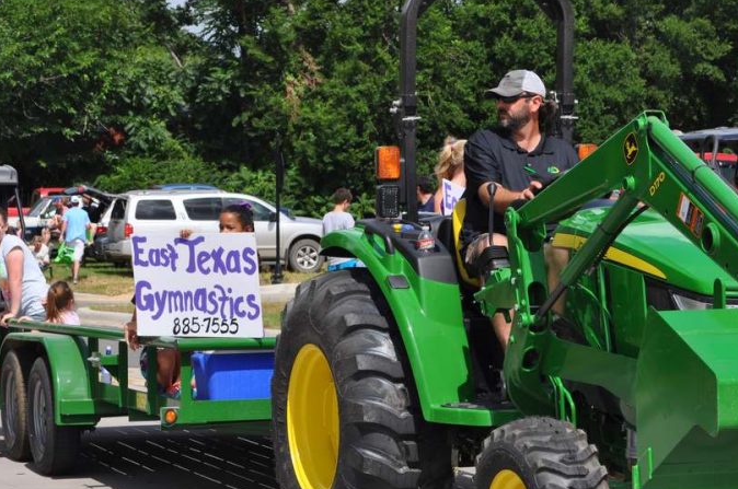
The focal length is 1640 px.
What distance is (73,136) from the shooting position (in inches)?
1771

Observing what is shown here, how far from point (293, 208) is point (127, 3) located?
1418 cm

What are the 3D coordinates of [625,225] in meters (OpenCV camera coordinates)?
(0.93, -0.07, 6.01)

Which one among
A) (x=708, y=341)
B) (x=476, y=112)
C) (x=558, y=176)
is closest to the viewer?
(x=708, y=341)

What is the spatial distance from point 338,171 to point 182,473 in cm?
3172

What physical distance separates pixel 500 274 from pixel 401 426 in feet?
2.47

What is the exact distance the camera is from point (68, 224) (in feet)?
102

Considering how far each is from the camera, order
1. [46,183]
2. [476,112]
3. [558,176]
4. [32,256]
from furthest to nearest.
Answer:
[46,183] > [476,112] > [32,256] > [558,176]

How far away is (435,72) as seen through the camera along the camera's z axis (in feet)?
120

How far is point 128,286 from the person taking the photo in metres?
30.2

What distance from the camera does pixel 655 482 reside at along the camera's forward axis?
557 centimetres

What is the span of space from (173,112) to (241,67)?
8.38 feet

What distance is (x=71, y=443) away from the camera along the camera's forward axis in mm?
10246

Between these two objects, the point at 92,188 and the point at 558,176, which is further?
the point at 92,188

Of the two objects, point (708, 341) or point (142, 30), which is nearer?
point (708, 341)

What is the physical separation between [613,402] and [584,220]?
77cm

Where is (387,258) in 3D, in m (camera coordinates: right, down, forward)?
(0.08, 0.06, 7.31)

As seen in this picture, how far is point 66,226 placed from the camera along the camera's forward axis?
3124 centimetres

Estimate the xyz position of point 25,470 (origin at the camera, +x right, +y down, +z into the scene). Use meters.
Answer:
(-2.25, 1.49, 10.63)

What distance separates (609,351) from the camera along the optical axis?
6.25m

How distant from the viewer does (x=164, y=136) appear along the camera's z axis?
46.6 m

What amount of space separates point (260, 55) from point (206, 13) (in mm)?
3770

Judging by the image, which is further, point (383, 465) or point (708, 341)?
point (383, 465)
